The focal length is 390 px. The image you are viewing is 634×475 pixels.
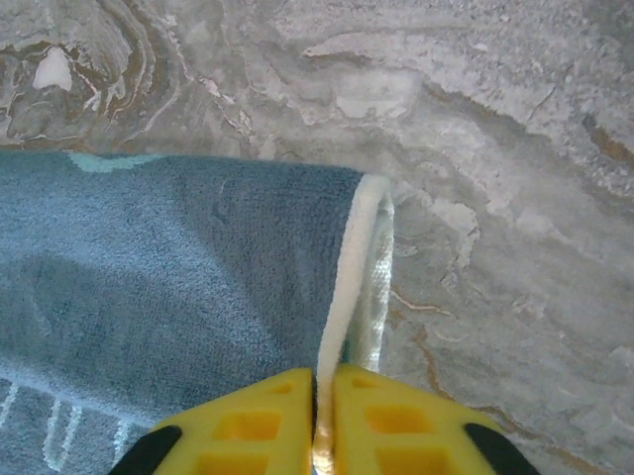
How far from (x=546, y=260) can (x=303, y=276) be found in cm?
6.1

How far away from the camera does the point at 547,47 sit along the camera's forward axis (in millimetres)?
100

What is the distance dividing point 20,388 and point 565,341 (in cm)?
17.4

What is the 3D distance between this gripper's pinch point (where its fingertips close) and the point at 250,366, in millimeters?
21

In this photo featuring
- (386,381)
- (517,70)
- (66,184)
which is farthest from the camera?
(66,184)

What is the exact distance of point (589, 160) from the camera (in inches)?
3.74

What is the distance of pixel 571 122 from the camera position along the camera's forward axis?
9.7cm

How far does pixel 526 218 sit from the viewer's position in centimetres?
9.9

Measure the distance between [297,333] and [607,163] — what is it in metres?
0.087

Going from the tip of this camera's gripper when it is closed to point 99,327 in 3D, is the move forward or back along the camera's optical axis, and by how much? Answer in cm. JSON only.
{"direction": "forward", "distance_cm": 2.4}

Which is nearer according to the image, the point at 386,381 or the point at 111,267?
the point at 386,381

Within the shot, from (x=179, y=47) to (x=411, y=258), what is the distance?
109 mm

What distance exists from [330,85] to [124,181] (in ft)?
0.226

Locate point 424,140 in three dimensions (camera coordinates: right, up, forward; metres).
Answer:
(0.030, 0.027, 0.108)

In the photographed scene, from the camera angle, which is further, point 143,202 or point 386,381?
point 143,202

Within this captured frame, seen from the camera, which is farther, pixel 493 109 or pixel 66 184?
pixel 66 184

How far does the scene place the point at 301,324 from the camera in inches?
3.79

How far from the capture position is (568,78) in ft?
0.321

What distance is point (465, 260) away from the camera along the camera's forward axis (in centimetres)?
10.2

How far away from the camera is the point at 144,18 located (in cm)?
14.3

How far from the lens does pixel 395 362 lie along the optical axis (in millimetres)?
106

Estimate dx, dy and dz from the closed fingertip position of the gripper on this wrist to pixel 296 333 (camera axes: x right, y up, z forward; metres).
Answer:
(-0.006, 0.011, 0.004)

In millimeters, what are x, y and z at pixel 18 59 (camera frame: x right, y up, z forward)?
(-127, 75, 162)

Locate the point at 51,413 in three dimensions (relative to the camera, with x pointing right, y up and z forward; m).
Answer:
(-0.092, -0.061, 0.132)

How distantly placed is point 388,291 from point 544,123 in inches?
2.35

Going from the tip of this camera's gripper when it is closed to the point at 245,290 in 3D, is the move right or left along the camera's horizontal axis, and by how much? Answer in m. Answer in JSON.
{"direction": "left", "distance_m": 0.021}

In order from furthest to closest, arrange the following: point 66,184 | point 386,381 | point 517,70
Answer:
point 66,184 → point 517,70 → point 386,381
